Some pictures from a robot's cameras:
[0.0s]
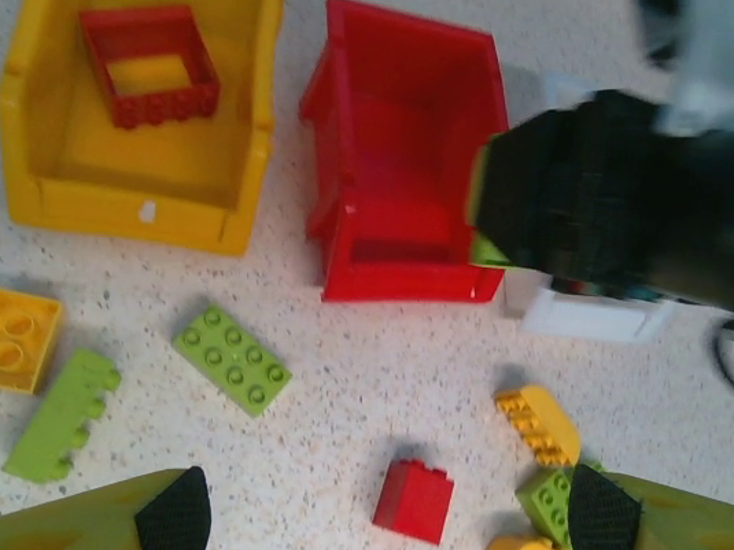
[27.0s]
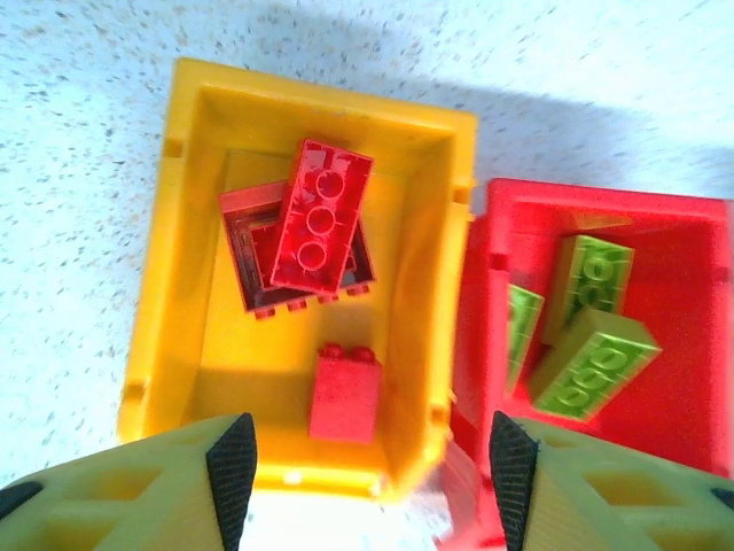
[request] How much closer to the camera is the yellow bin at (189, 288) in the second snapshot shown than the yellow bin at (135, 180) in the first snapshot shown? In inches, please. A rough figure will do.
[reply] 5
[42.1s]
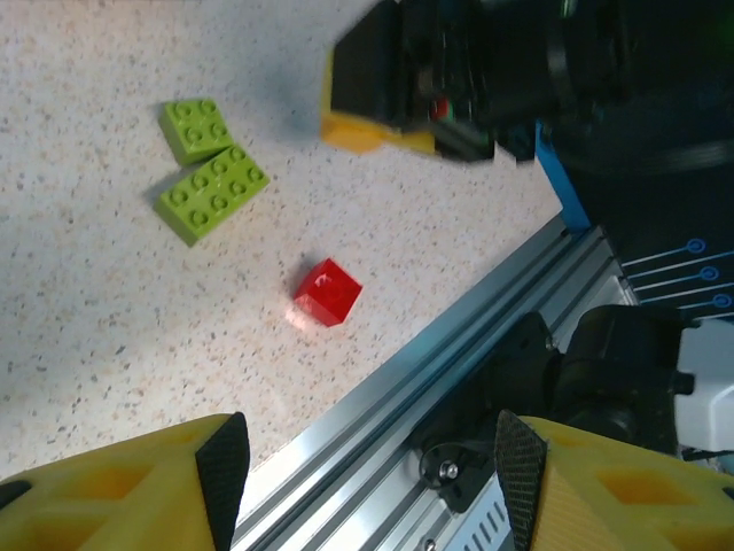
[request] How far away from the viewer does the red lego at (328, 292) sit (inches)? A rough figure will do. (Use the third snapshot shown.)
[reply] 11
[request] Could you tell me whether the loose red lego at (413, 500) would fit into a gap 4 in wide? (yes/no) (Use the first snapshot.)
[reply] yes
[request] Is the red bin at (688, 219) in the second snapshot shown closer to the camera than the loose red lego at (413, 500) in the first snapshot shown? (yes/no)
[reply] yes
